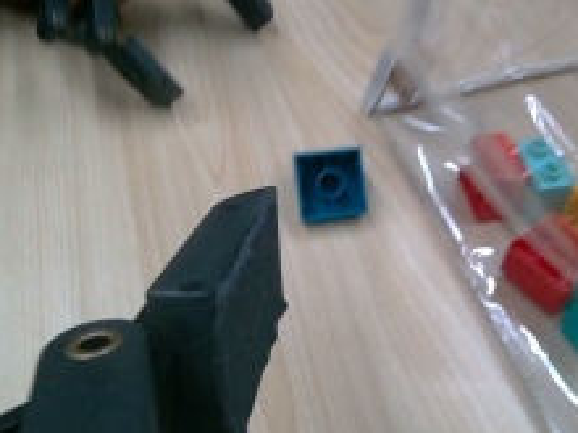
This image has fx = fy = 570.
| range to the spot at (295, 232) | 0.276 m |
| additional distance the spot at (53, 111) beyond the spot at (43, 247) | 0.059 m |
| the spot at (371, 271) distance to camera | 0.259 m |
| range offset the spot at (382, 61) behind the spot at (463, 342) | 0.062 m |
